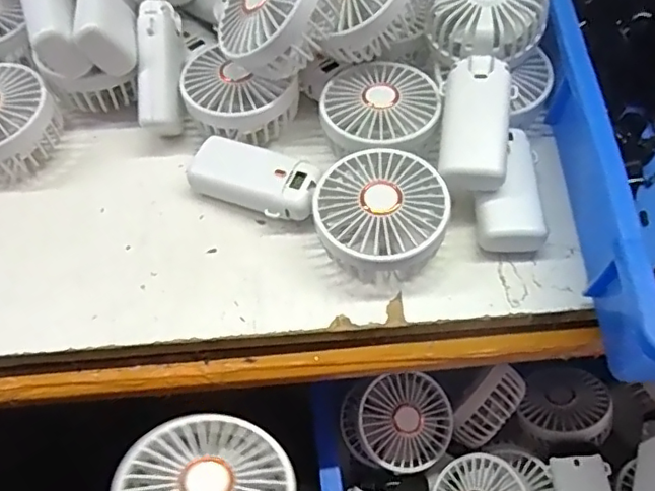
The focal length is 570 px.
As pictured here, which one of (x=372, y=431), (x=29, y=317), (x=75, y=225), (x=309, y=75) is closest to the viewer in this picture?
(x=29, y=317)

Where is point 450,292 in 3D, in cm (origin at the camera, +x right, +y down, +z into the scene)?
(8.2, 3.1, 38.2)

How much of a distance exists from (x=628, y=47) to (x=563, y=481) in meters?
0.362

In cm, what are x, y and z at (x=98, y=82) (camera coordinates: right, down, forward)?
(-17.0, -12.1, 42.7)

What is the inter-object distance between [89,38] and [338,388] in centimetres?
37.2

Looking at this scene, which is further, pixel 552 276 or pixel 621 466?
pixel 621 466

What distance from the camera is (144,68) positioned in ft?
1.359

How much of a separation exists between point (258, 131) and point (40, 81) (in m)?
0.160

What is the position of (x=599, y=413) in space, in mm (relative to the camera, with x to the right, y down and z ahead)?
(254, 157, 536)

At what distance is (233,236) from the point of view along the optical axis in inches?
15.93

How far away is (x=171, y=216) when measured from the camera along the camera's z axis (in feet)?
1.352

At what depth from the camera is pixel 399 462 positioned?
50.5 centimetres

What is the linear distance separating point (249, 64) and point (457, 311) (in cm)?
21.3

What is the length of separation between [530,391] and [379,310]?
27.9 centimetres

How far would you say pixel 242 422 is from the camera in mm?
316

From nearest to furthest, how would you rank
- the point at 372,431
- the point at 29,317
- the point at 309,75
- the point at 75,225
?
the point at 29,317
the point at 75,225
the point at 309,75
the point at 372,431

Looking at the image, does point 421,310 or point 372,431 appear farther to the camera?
point 372,431

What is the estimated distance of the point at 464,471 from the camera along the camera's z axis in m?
0.515

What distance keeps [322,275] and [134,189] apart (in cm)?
15.6

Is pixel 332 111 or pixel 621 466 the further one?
pixel 621 466

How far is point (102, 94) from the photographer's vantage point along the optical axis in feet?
1.472

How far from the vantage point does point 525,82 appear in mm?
429

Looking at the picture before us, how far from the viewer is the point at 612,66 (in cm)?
45.2
